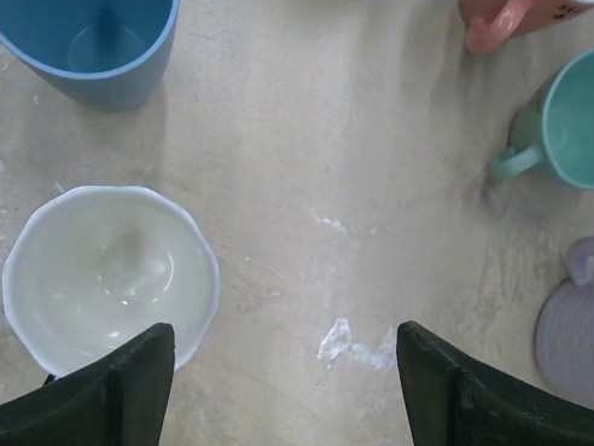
In image pixels, stepping by dx = x of the blue mug at (95,40) minus x of the pale green mug at (587,131) moves you which way, right or left?

left

Is the right half of the image free of the blue mug at (95,40)?

yes

Pushing the pale green mug at (587,131) from its right side in the image, would it travel toward the middle or the edge of the photo?

the middle

